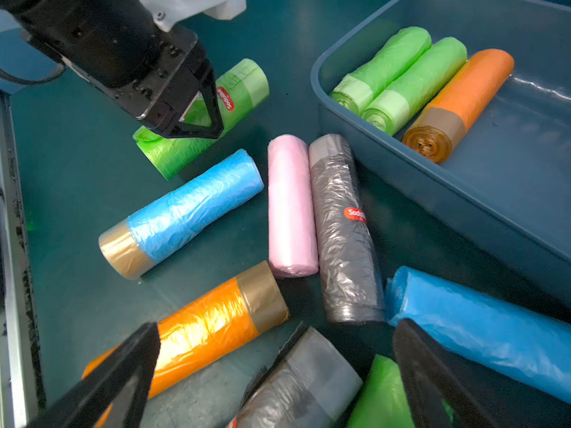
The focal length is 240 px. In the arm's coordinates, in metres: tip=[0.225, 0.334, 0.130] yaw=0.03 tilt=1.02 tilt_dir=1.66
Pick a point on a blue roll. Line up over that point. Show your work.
Blue roll: pixel (190, 211)
Going straight down, the gripper lands at: (285, 353)
Error right in the image ≈ -0.084 m
Error up in the image ≈ 0.107 m
Image right, in the arm's axes = (cos(yaw), sin(yaw)) = (cos(0.03), sin(0.03)) = (1.000, 0.030)
Image up, in the arm's axes = (-sin(yaw), cos(yaw)) = (-0.030, 1.000)
Move = error right * image right + error up * image up = -0.084 * (1.000, 0.030) + 0.107 * (-0.030, 1.000) = (-0.087, 0.104) m
Target = tip + move = (0.225, 0.334) + (-0.087, 0.104) = (0.138, 0.438) m
Length of the move = sqrt((-0.087)^2 + 0.104^2) = 0.136 m
Lined up already (within 0.02 m)? 0.136 >= 0.02, so no
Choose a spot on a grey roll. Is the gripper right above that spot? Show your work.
Grey roll: pixel (342, 230)
Going straight down, the gripper lands at: (285, 353)
Error right in the image ≈ 0.049 m
Error up in the image ≈ 0.080 m
Image right, in the arm's axes = (cos(yaw), sin(yaw)) = (cos(0.03), sin(0.03)) = (1.000, 0.030)
Image up, in the arm's axes = (-sin(yaw), cos(yaw)) = (-0.030, 1.000)
Move = error right * image right + error up * image up = 0.049 * (1.000, 0.030) + 0.080 * (-0.030, 1.000) = (0.047, 0.081) m
Target = tip + move = (0.225, 0.334) + (0.047, 0.081) = (0.272, 0.415) m
Length of the move = sqrt(0.047^2 + 0.081^2) = 0.094 m
Lined up (within 0.02 m)? 0.094 >= 0.02, so no
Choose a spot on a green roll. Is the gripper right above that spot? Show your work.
Green roll: pixel (243, 89)
Going straight down, the gripper lands at: (285, 353)
Error right in the image ≈ -0.034 m
Error up in the image ≈ 0.216 m
Image right, in the arm's axes = (cos(yaw), sin(yaw)) = (cos(0.03), sin(0.03)) = (1.000, 0.030)
Image up, in the arm's axes = (-sin(yaw), cos(yaw)) = (-0.030, 1.000)
Move = error right * image right + error up * image up = -0.034 * (1.000, 0.030) + 0.216 * (-0.030, 1.000) = (-0.040, 0.215) m
Target = tip + move = (0.225, 0.334) + (-0.040, 0.215) = (0.185, 0.549) m
Length of the move = sqrt((-0.040)^2 + 0.215^2) = 0.219 m
Lined up (within 0.02 m)? 0.219 >= 0.02, so no
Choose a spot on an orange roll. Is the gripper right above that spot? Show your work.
Orange roll: pixel (213, 329)
Going straight down, the gripper lands at: (285, 353)
Error right in the image ≈ -0.051 m
Error up in the image ≈ 0.014 m
Image right, in the arm's axes = (cos(yaw), sin(yaw)) = (cos(0.03), sin(0.03)) = (1.000, 0.030)
Image up, in the arm's axes = (-sin(yaw), cos(yaw)) = (-0.030, 1.000)
Move = error right * image right + error up * image up = -0.051 * (1.000, 0.030) + 0.014 * (-0.030, 1.000) = (-0.051, 0.012) m
Target = tip + move = (0.225, 0.334) + (-0.051, 0.012) = (0.174, 0.346) m
Length of the move = sqrt((-0.051)^2 + 0.012^2) = 0.052 m
Lined up (within 0.02 m)? 0.052 >= 0.02, so no
